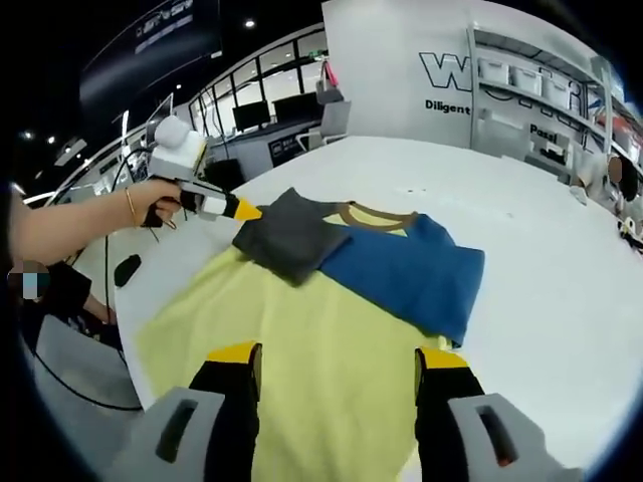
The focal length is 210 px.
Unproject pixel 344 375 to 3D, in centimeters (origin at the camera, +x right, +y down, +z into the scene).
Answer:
(0.9, 10.9, 16.5)

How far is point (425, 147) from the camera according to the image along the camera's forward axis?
740 millimetres

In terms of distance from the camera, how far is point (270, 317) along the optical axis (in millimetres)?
220

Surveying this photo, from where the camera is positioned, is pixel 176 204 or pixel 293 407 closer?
pixel 293 407

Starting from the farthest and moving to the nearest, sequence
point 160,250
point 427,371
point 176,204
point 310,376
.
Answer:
point 160,250, point 176,204, point 310,376, point 427,371

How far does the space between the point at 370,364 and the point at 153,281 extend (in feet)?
1.337

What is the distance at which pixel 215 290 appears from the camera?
0.260 metres

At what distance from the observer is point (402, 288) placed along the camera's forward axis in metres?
0.225

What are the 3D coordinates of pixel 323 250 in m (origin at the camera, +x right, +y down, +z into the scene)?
(-0.014, -0.002, 0.288)

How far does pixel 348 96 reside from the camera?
2170 mm

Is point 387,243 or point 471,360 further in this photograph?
point 387,243

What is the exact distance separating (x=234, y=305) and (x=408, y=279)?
213 millimetres

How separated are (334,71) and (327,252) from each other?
2691 millimetres

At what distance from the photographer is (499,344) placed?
0.501 ft

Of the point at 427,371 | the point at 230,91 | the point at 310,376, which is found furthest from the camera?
the point at 230,91

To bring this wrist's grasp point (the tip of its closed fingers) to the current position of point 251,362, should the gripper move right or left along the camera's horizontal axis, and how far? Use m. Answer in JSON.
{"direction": "left", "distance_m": 0.048}

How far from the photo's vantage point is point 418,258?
0.252 m

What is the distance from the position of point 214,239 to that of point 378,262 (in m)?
0.315

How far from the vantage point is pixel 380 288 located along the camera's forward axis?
0.232m

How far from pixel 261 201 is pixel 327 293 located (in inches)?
13.02

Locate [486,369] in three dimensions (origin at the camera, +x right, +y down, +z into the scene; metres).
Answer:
(0.146, 0.112, 0.139)

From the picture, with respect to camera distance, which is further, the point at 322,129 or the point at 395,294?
the point at 322,129

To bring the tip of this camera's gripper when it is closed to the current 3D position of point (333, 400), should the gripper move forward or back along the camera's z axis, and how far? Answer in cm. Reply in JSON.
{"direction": "forward", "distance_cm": 1.9}

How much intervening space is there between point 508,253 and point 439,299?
0.173m

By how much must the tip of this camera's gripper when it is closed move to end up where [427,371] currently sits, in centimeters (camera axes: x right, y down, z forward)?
(3.2, 0.0, -4.8)

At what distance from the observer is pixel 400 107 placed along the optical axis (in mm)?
2008

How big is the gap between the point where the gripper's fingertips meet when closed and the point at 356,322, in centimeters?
8.0
